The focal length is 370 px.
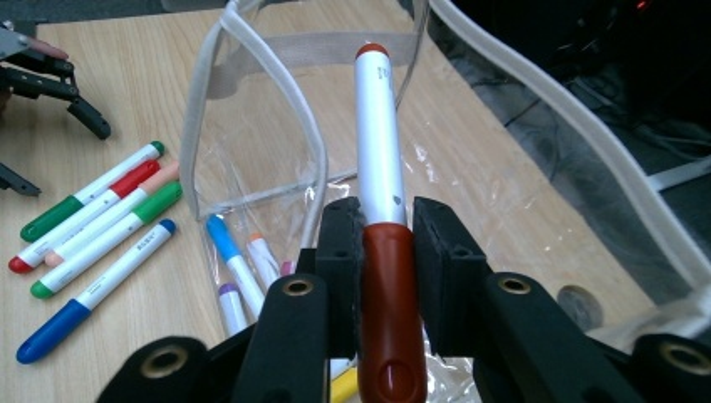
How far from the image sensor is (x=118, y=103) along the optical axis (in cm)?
39.2

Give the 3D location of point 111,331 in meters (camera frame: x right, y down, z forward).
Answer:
(-0.187, 0.100, 0.278)

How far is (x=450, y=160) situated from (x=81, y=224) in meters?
0.374

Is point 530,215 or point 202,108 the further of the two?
point 530,215

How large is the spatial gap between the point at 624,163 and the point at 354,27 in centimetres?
46.4

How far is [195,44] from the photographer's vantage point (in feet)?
1.512

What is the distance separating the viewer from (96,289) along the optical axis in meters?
0.278

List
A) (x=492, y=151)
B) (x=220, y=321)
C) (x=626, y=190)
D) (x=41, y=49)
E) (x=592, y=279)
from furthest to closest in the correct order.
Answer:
(x=492, y=151)
(x=592, y=279)
(x=41, y=49)
(x=220, y=321)
(x=626, y=190)

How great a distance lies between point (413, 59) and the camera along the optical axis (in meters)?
0.273

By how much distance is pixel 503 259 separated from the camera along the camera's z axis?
376mm

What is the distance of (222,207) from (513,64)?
0.268 metres

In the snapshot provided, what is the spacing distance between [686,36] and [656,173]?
0.542 meters

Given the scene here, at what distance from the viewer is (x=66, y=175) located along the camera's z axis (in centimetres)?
33.8

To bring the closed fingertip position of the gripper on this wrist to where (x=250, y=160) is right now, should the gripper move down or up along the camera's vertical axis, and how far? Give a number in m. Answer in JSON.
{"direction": "up", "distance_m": 0.050}

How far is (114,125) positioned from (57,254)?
5.98 inches

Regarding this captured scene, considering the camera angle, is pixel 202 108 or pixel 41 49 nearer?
pixel 202 108

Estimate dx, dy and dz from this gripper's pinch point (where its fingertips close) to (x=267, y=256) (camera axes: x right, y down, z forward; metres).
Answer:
(-0.085, 0.041, 0.204)

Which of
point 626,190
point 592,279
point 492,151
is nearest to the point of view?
point 626,190

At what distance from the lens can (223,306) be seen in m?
0.292

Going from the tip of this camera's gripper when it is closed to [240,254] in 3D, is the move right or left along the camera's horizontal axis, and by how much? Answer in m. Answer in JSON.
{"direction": "left", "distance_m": 0.107}

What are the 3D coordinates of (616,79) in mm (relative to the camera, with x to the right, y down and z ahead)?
(1271, -592, 1758)

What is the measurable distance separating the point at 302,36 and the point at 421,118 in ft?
0.757

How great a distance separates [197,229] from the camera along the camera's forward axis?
13.12 inches

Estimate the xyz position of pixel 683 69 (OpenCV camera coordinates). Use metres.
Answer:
(1.285, -0.516, 1.420)

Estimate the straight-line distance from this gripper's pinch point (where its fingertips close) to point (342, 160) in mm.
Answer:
299

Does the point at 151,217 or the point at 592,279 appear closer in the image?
the point at 151,217

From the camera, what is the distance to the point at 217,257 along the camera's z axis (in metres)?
0.322
